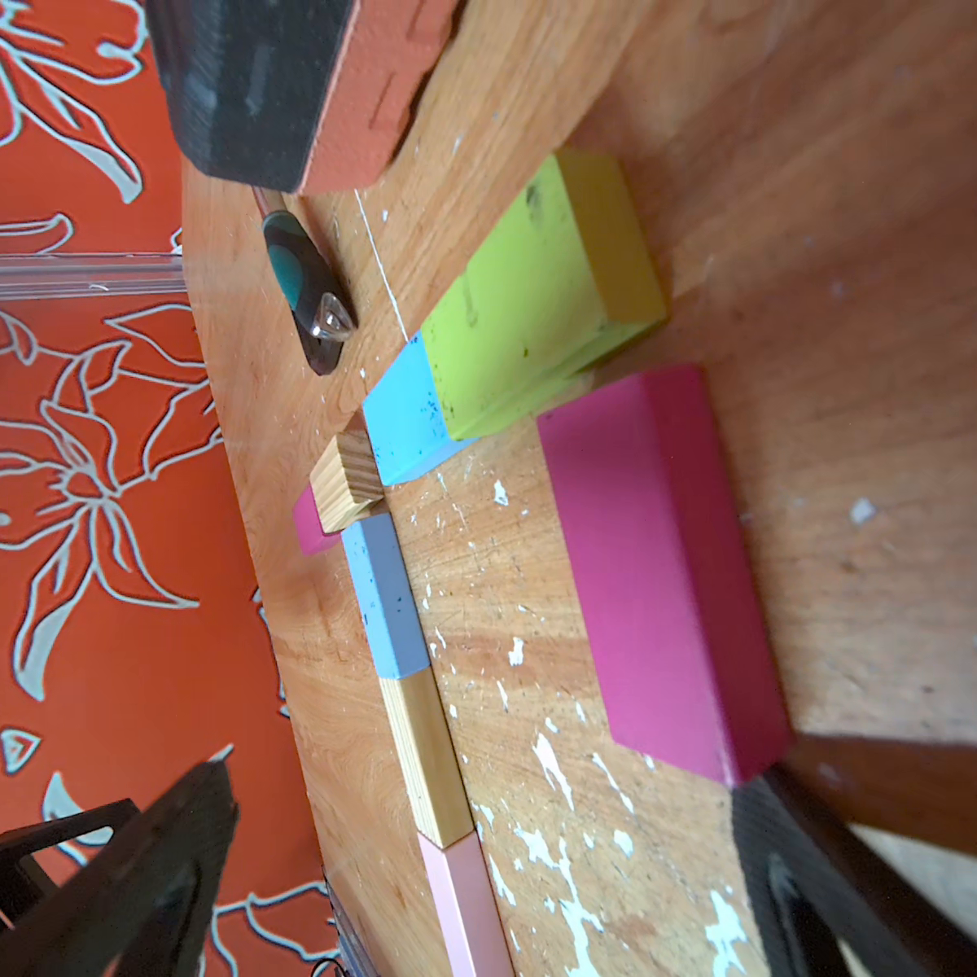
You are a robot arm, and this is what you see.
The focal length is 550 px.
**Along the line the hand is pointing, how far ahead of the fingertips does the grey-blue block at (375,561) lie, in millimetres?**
Approximately 121 millimetres.

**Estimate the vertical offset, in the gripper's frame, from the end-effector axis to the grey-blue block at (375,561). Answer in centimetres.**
Down 3.9 centimetres.

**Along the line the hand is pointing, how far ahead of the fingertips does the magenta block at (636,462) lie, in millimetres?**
Approximately 16 millimetres.

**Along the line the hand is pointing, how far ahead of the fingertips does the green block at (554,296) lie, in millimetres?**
Approximately 36 millimetres.

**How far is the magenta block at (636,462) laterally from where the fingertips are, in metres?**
Right 0.023 metres.

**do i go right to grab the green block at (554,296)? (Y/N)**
Y.

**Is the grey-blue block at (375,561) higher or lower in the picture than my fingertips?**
Higher.

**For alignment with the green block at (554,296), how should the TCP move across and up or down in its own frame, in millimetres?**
Right 11 millimetres, up 72 millimetres.

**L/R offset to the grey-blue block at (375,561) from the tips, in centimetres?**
Left 4.7 centimetres.

